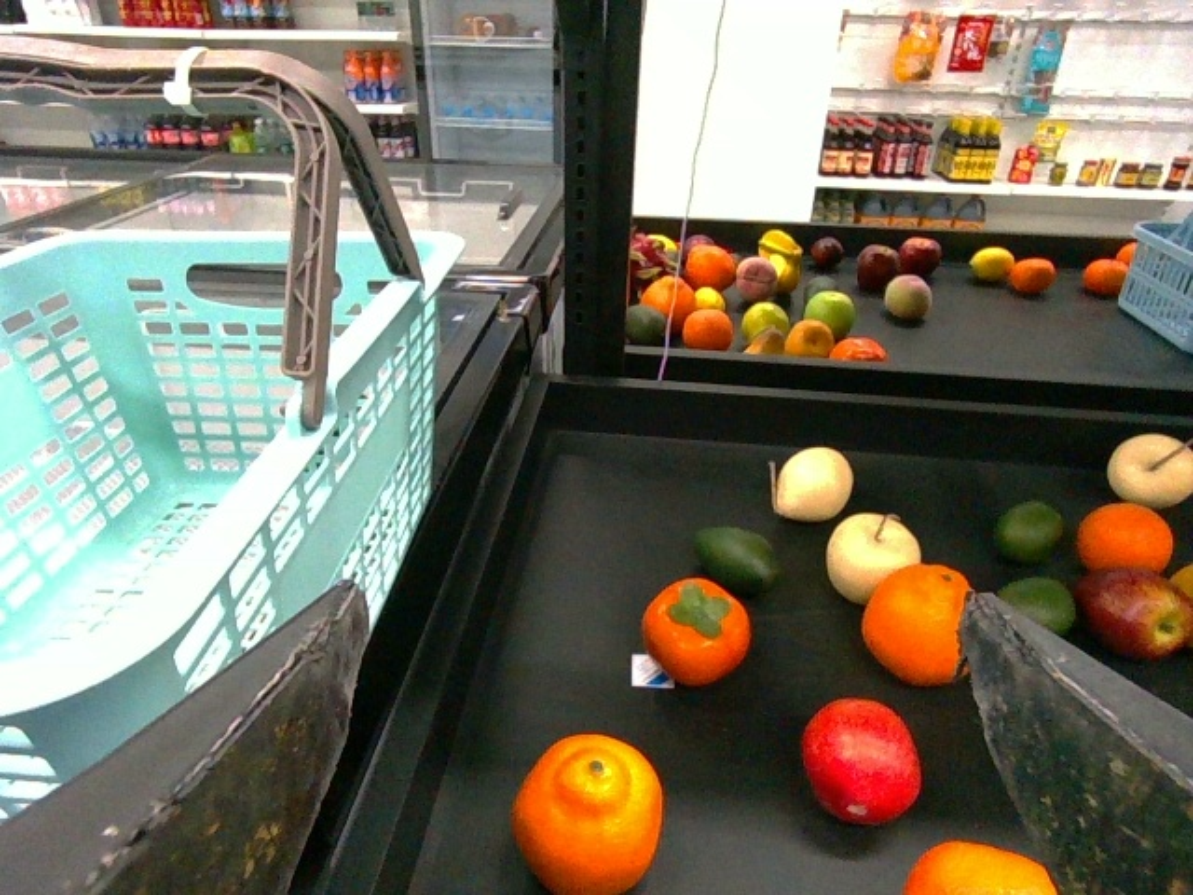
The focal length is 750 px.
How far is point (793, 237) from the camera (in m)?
1.62
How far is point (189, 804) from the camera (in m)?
0.07
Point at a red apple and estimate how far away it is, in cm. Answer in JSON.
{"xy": [860, 761], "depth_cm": 48.5}
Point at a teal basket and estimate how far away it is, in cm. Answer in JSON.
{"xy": [166, 468], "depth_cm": 54.3}
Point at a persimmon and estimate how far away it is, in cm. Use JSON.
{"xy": [694, 629], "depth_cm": 58.4}
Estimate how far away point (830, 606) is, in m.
0.69
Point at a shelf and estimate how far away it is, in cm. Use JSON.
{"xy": [558, 543], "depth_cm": 76.7}
